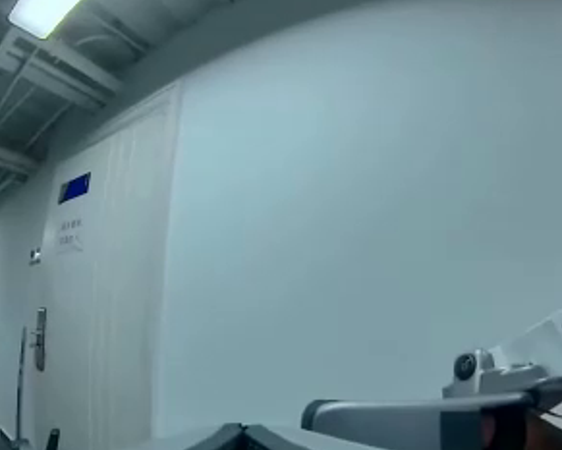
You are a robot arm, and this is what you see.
Q: Which is closest to the camera between point <443, 443> and point <414, 317>?
A: point <443, 443>
Q: the depth at point <28, 192>, in mm?
A: 1857
Q: Estimate the camera's range to point <157, 333>. In mm, please.
A: 889
Q: How far from the camera would you say point <112, 396> is, in mm?
A: 877
Q: Which is more close to camera, point <116, 172> or point <383, 335>?
A: point <383, 335>
